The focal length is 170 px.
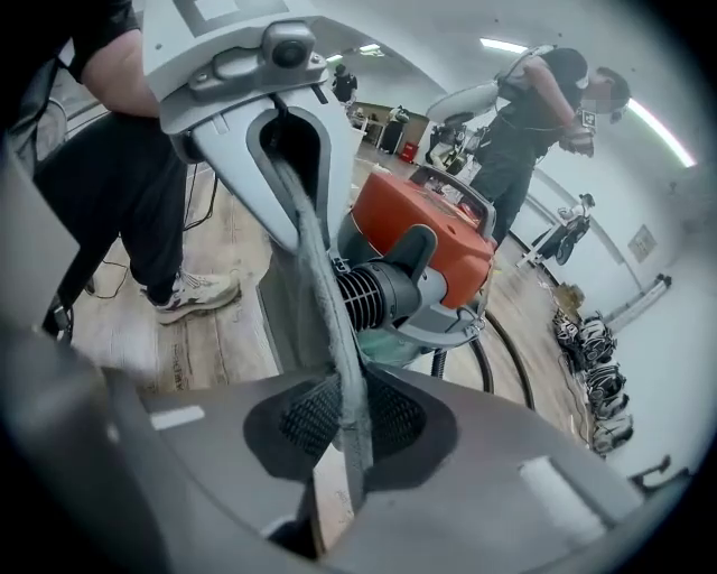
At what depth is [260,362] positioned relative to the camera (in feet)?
1.236

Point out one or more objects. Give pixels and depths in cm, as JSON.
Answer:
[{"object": "vacuum", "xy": [421, 230], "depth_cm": 12.1}, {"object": "inlet", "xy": [375, 295], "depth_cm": 13.6}]

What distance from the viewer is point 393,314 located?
144mm

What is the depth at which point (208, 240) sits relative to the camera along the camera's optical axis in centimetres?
55.0

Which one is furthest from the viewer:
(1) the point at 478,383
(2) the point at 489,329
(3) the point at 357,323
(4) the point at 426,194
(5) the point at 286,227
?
(2) the point at 489,329

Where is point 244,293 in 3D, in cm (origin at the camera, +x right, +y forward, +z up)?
(-36.2, 48.0, -4.1)

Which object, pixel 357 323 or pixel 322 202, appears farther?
pixel 357 323

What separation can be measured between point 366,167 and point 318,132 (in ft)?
7.895

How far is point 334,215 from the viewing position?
0.107 m

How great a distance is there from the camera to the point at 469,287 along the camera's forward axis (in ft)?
0.579

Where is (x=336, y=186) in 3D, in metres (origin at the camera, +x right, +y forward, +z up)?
(-0.014, 0.103, 0.062)

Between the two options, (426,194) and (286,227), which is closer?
(286,227)

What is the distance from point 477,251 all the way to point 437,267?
4.9 centimetres

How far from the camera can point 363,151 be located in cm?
301.9

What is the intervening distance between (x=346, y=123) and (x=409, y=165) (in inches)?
194.34

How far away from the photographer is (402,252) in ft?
0.463

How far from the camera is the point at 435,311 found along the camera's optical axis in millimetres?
178

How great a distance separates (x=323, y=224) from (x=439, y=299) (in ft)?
0.488
